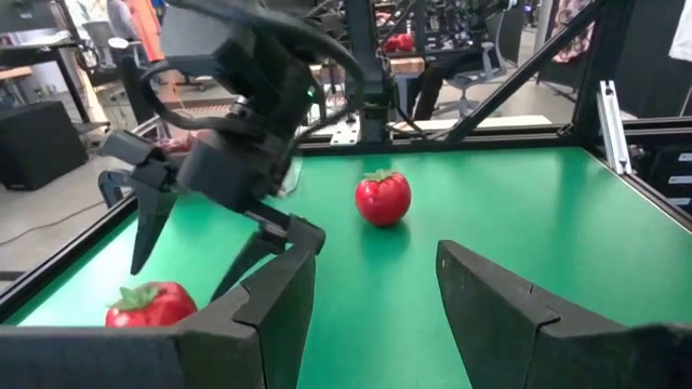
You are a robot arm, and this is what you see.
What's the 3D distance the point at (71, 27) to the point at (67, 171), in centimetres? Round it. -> 150 centimetres
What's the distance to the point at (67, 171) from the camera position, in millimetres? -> 3215 millimetres
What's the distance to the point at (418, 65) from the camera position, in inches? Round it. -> 60 inches
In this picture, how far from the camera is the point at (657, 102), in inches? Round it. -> 108 inches
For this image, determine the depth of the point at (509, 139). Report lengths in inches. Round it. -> 24 inches
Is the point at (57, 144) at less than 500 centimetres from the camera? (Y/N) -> Y
